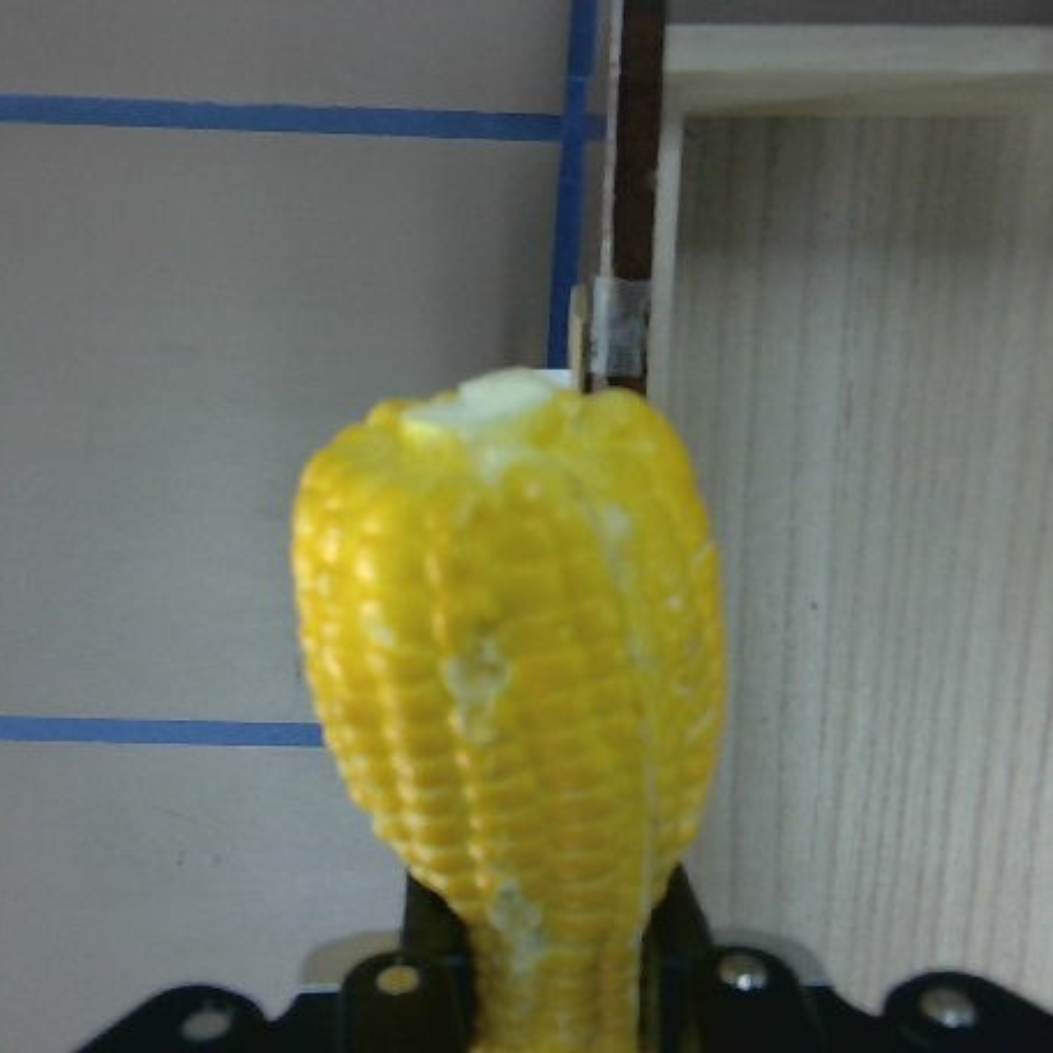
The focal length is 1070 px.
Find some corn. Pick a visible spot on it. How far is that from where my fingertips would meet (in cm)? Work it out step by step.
Where the fingertips would meet: at (537, 887), depth ≈ 16.0 cm
Corn: at (506, 569), depth ≈ 11.2 cm
Forward = object depth − fingertip depth = 11.2 − 16.0 = -4.8 cm
Right of the fingertips ≈ -0.7 cm
Down from the fingertips ≈ -5.1 cm
Distance = √(forward² + right² + down²) = √((-4.8)² + (-0.7)² + (-5.1)²) = 7.0 cm
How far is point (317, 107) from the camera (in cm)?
40.0
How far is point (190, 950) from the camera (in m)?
0.450
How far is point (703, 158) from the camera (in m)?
0.287
